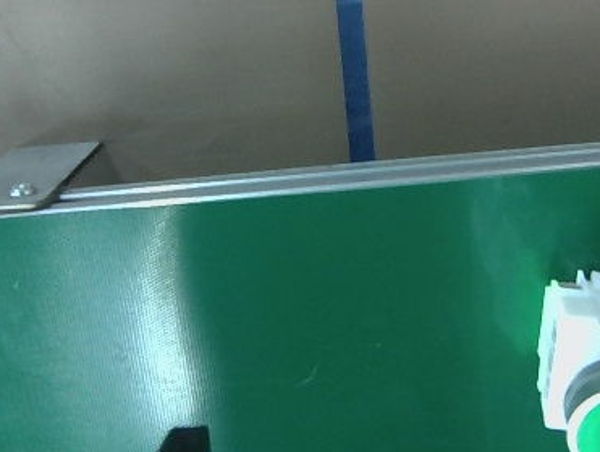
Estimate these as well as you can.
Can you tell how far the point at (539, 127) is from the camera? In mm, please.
About 290 mm from the camera.

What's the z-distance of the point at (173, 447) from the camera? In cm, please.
Its depth is about 14.0 cm.

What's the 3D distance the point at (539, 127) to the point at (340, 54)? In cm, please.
Estimated: 8.5 cm.

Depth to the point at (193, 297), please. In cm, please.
About 24.3 cm from the camera.

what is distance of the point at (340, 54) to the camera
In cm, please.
Its depth is about 28.1 cm.

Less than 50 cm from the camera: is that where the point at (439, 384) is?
Yes.

